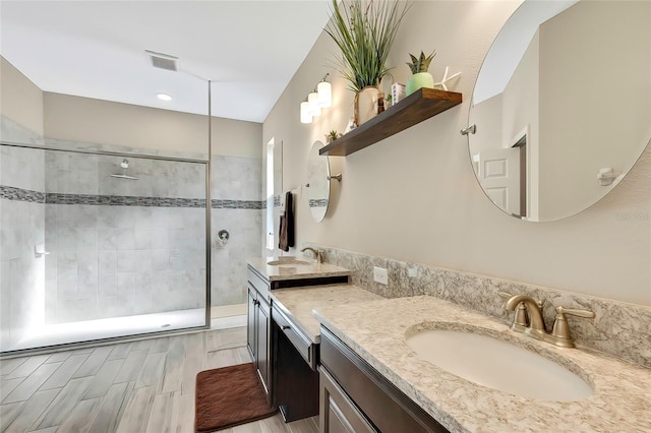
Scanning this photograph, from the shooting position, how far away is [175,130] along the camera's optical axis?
3.76 meters

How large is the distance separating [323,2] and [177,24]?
1.13 m

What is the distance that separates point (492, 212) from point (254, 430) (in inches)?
67.2

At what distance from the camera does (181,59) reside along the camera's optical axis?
8.47ft

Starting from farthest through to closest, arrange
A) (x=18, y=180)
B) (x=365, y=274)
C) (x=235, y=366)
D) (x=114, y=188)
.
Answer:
(x=114, y=188) > (x=18, y=180) > (x=235, y=366) > (x=365, y=274)

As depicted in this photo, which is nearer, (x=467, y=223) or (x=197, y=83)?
(x=467, y=223)

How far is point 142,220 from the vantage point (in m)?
3.52

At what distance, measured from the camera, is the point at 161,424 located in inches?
64.7

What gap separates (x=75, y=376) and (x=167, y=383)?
0.78m

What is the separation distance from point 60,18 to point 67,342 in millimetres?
2805

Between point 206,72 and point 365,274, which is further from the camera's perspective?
point 206,72

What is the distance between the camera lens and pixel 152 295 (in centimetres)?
350

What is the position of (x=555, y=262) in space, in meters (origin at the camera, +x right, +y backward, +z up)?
(0.63, -0.77, -0.13)

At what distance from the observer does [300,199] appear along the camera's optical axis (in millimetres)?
2734

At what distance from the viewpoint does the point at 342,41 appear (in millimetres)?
1818

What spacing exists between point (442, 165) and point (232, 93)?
2916 mm

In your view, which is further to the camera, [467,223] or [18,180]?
[18,180]

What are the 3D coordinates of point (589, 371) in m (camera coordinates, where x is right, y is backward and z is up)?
(0.52, -0.55, -0.31)

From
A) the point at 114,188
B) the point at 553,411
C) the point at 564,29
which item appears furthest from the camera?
the point at 114,188

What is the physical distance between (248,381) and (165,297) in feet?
6.76

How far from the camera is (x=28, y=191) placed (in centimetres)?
291

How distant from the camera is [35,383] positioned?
6.83 feet

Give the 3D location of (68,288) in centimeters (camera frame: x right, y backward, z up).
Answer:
(-292, -319, -82)
